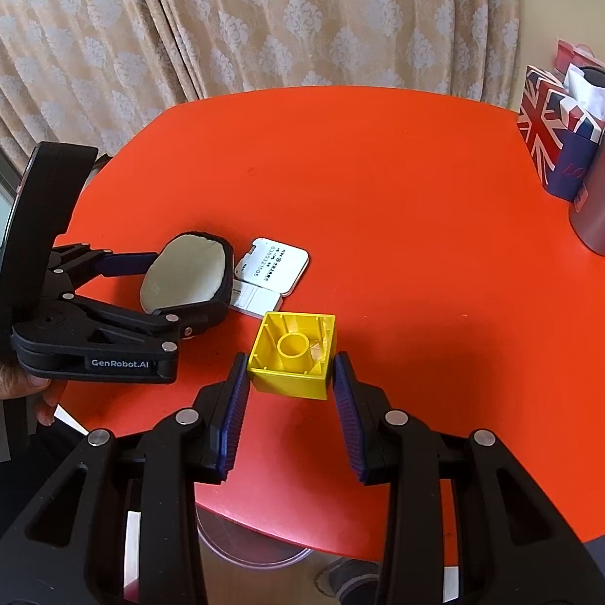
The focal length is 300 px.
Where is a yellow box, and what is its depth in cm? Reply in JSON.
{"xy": [293, 350], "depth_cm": 12.2}
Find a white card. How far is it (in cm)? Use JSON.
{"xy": [274, 265], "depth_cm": 21.6}
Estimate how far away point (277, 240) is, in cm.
23.7
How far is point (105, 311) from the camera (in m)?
0.13
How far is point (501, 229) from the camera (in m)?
0.20
